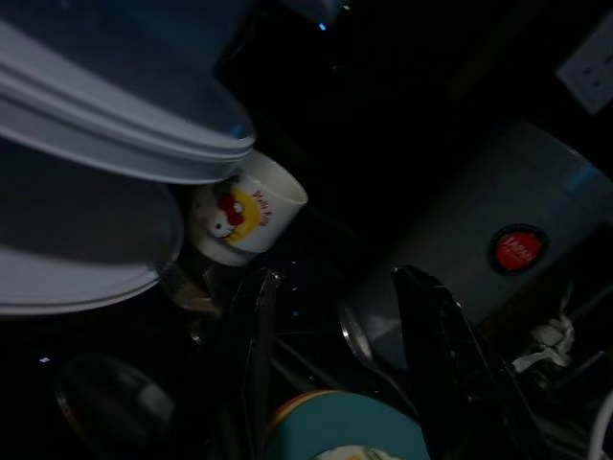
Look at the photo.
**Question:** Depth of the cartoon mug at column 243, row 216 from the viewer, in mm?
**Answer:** About 310 millimeters

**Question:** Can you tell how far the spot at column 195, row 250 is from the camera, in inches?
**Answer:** About 12.7 inches

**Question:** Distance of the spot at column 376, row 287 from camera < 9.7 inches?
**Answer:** No

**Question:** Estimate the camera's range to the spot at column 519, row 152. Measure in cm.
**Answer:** About 32.0 centimeters

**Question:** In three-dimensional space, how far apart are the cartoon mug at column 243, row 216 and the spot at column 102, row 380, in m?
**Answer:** About 0.163 meters

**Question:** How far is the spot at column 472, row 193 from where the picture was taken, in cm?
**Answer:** About 34.0 centimeters

